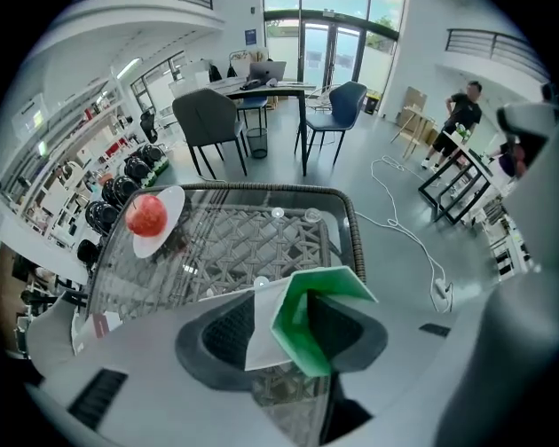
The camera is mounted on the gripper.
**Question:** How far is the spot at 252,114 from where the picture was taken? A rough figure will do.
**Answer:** I'd estimate 229 cm.

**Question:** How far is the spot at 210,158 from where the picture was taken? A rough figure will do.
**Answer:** I'd estimate 152 cm.

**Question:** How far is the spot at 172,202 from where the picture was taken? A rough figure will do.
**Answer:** I'd estimate 25 cm.

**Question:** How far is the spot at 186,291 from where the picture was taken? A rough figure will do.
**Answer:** I'd estimate 18 cm.

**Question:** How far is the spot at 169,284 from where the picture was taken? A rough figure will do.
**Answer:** I'd estimate 19 cm.

